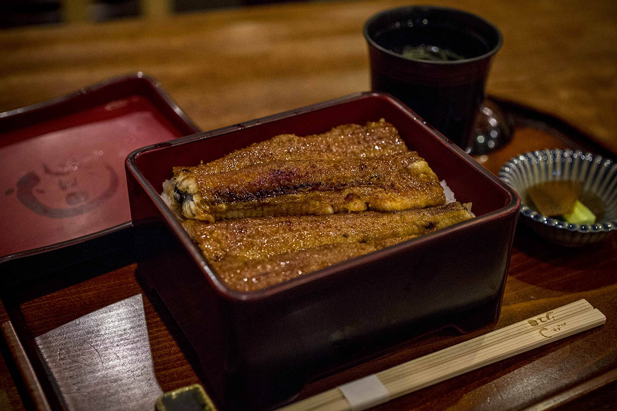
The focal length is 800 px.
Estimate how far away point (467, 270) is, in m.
0.357
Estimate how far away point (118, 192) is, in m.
0.462
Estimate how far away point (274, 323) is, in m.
0.324
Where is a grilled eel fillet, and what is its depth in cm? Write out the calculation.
Pixel: (315, 231)
Endpoints: (197, 241), (470, 217)
Apparent span = √((470 - 197)² + (241 - 217)²) = 274 px
Physical span ≈ 12.5 cm
Depth = focal length × physical span / apparent span = 800 × 12.5 / 274 = 36.5 cm
